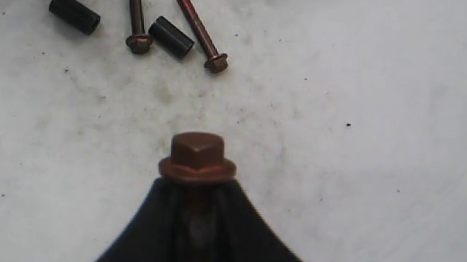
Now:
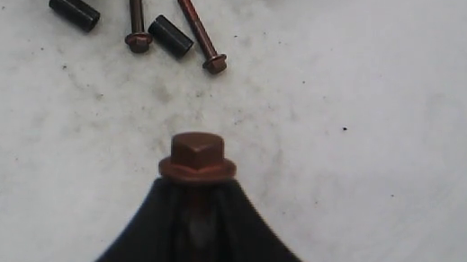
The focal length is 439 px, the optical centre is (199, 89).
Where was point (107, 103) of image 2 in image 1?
[109, 105]
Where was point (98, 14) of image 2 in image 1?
[98, 17]
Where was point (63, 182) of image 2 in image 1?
[67, 185]
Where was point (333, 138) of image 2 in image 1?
[336, 135]
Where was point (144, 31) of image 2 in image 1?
[144, 33]
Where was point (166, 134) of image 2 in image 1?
[168, 134]
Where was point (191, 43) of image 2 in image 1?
[191, 43]
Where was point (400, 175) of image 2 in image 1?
[406, 170]
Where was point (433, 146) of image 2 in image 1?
[438, 140]
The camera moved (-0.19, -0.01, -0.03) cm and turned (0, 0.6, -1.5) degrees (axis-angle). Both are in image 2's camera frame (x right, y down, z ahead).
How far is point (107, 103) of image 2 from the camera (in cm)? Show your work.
In image 1: (109, 105)
Lens distortion: small
Without the rotation = (109, 105) rotated by (0, -0.6, 1.5) degrees = (104, 103)
Disparity in x = 104 - 107 = -3 px, too small to triangulate
Depth ≈ 32.2 cm
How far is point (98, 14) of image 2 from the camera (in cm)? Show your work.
In image 1: (98, 17)
Lens distortion: small
Without the rotation = (98, 17) rotated by (0, -0.6, 1.5) degrees = (95, 14)
Disparity in x = 95 - 98 = -3 px, too small to triangulate
Depth ≈ 32.7 cm
